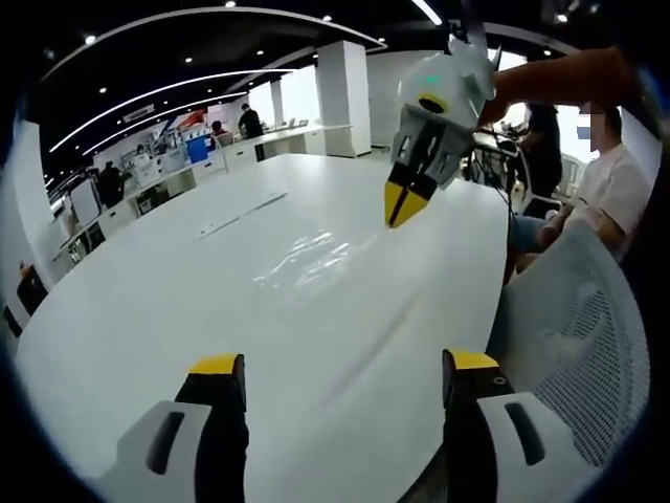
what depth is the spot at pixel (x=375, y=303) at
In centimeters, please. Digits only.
27.6
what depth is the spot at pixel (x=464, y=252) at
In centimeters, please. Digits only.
34.6
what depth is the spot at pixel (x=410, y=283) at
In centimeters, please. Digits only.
29.9
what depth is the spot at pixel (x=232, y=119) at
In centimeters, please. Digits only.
539.2
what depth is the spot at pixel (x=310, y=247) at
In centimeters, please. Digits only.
38.7
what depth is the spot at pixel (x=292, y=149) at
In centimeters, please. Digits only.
324.2
